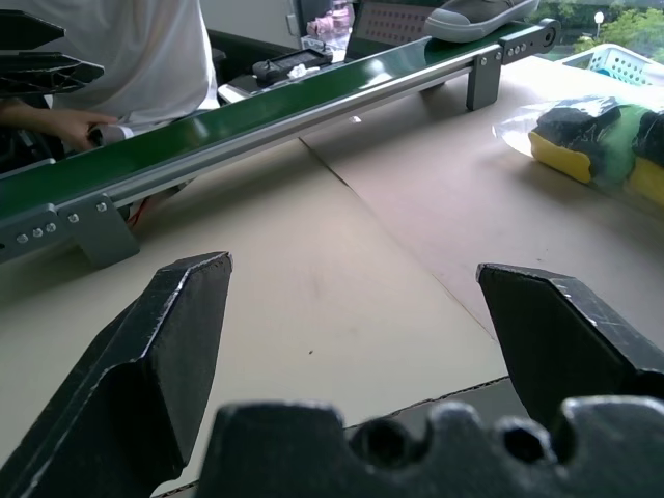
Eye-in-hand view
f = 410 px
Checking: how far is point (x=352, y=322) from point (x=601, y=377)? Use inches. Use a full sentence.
The segment joining point (x=352, y=322) and point (x=601, y=377) has a length of 7.6 inches.

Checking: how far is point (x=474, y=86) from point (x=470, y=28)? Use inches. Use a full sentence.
The segment joining point (x=474, y=86) and point (x=470, y=28) has a length of 2.5 inches.

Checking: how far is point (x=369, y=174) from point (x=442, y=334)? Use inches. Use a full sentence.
The segment joining point (x=369, y=174) and point (x=442, y=334) has a length of 7.8 inches.

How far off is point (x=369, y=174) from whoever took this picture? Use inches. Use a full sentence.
The photo places point (x=369, y=174) at a depth of 15.5 inches.

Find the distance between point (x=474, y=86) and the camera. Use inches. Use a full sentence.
The range from the camera to point (x=474, y=86) is 18.2 inches.

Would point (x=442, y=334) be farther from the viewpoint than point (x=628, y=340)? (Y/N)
Y.

